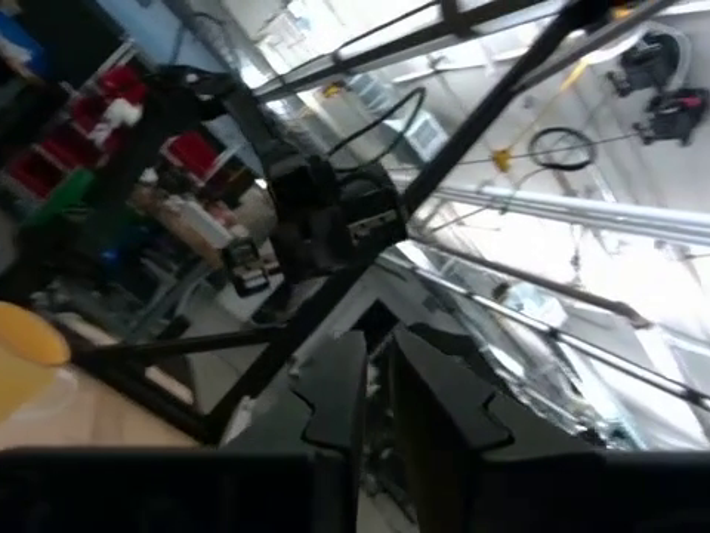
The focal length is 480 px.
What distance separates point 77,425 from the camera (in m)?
0.56

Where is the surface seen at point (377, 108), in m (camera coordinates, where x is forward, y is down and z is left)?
(3.872, -1.267, -0.181)

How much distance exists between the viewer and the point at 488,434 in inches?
2.41

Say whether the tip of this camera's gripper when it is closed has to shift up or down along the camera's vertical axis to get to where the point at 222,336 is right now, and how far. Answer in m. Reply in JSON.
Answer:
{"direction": "down", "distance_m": 0.093}

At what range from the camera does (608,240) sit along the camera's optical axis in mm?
3511

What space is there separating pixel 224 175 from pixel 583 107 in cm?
256.1

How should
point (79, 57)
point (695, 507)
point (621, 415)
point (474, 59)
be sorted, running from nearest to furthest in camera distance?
1. point (695, 507)
2. point (474, 59)
3. point (79, 57)
4. point (621, 415)

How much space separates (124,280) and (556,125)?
2.81 meters

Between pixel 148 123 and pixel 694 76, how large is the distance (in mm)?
2497

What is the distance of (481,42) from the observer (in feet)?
9.89

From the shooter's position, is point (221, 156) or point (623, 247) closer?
point (623, 247)

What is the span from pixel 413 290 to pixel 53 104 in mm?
3498

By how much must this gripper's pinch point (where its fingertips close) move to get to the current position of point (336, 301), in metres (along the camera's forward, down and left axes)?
(0.681, 0.037, 0.037)

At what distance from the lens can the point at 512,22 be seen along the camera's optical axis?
1.73 meters

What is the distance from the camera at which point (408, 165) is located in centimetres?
430.8

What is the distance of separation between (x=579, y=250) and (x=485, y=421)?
164.19 inches

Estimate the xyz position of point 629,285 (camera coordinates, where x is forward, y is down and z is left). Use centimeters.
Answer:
(366.7, 14.1, -206.7)

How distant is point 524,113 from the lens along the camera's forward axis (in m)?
3.23

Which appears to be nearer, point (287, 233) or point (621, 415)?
point (287, 233)

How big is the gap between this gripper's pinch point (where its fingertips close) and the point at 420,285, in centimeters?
486.5

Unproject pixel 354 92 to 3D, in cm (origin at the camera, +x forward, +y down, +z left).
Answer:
(391.7, -141.7, 1.0)

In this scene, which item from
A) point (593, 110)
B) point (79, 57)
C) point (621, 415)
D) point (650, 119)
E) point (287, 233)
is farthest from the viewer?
point (621, 415)

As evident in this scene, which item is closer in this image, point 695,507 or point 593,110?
point 695,507

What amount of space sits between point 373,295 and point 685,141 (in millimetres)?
2887

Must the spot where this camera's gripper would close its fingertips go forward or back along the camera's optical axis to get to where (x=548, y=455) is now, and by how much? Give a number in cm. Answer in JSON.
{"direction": "back", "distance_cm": 5.5}

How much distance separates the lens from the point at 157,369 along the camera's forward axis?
880 mm

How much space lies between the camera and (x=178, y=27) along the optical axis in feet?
13.12
